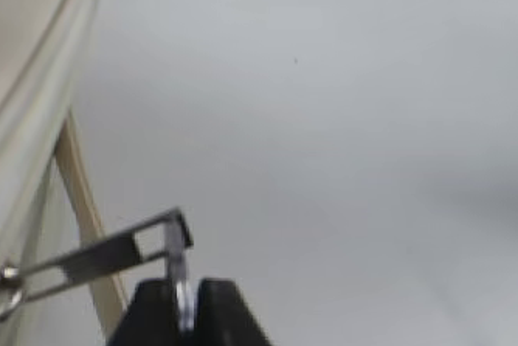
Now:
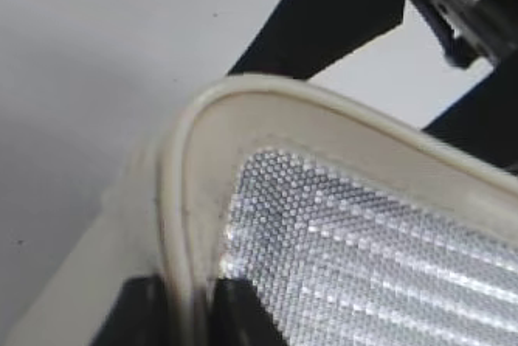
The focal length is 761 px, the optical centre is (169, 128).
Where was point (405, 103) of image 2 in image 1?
out of view
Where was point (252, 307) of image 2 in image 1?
on the gripper
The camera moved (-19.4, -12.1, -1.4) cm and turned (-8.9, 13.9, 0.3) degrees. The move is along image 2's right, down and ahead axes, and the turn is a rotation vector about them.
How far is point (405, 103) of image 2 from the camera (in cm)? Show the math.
Match in image 1: out of view, so can't triangulate
Depth ≈ 35.2 cm
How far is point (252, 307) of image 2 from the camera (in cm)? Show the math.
Match in image 1: it moves with the camera, so can't triangulate
Depth ≈ 10.5 cm
